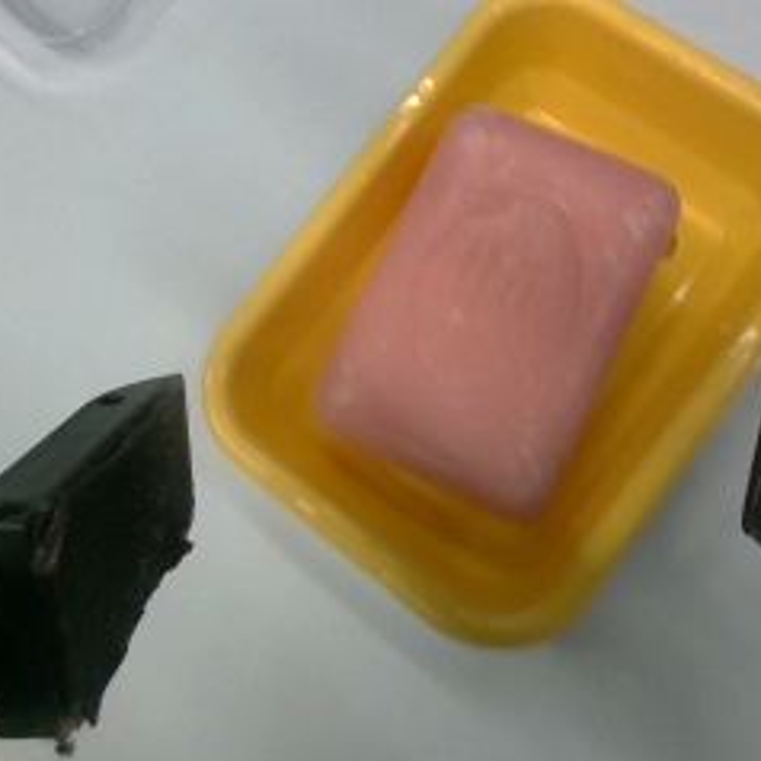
To tow the pink soap bar toward the nearer side edge of the picture, do you pull it right? Format: JSON Answer: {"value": "yes"}
If every pixel's x were replaced by width minus x, which side would the soap dish near (x=570, y=62) land on, left or right? Format: JSON Answer: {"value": "left"}
